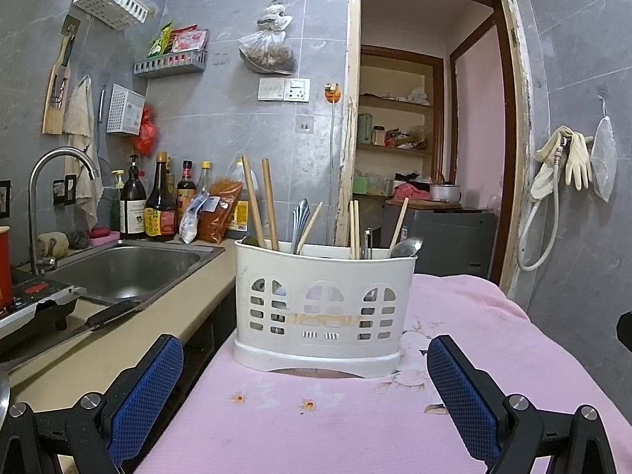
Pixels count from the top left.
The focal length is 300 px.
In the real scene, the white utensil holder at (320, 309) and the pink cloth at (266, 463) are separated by 0.15 meters, point to point.
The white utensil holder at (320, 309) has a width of 0.17 meters.
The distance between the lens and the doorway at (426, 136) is 2.08 meters.
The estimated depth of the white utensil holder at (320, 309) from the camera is 0.27 meters.
